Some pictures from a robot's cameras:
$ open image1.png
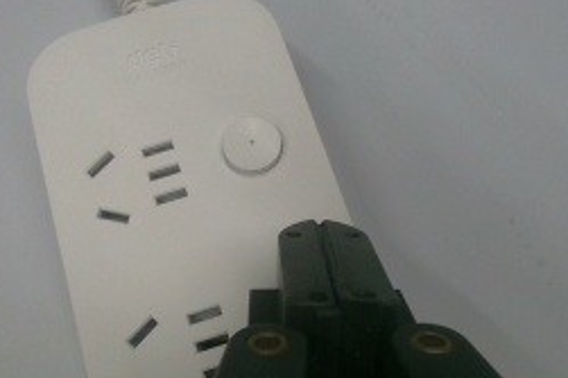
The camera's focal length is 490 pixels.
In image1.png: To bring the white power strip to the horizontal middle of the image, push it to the right.
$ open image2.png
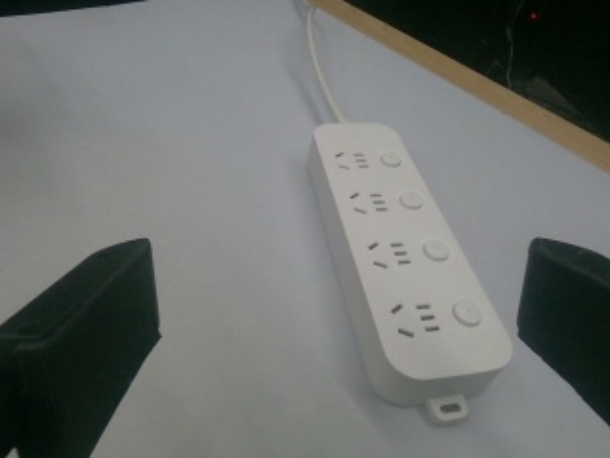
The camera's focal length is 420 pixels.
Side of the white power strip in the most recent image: right.
